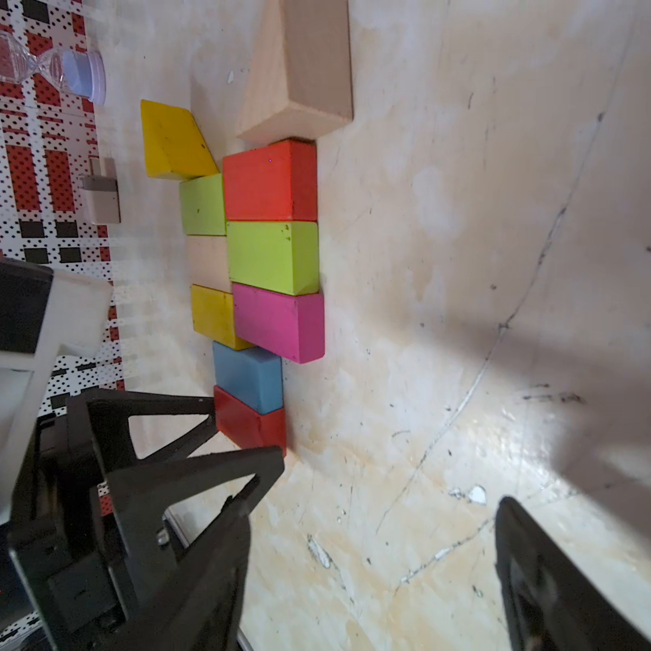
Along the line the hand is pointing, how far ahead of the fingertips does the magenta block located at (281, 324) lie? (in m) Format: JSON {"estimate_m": 0.088}
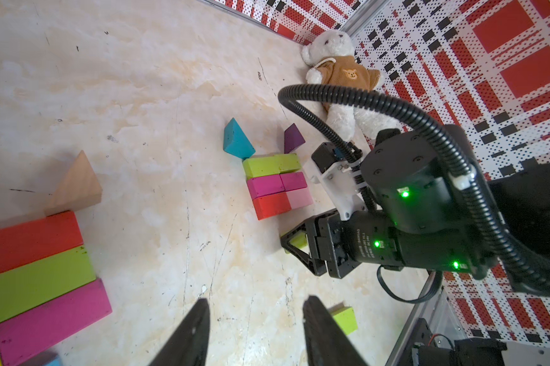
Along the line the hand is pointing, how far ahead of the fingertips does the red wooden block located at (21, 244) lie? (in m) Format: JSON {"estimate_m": 0.062}
